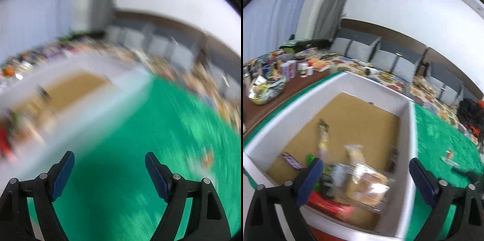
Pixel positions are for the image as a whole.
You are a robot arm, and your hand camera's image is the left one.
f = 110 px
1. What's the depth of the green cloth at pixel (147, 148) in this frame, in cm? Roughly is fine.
26 centimetres.
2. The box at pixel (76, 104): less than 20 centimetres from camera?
Nope.
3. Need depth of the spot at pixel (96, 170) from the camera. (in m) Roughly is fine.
0.21 metres.
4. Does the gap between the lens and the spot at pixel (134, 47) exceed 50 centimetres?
Yep.
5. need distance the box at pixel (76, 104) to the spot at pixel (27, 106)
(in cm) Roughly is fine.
18 centimetres.
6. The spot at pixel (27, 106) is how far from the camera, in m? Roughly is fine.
0.28 metres.
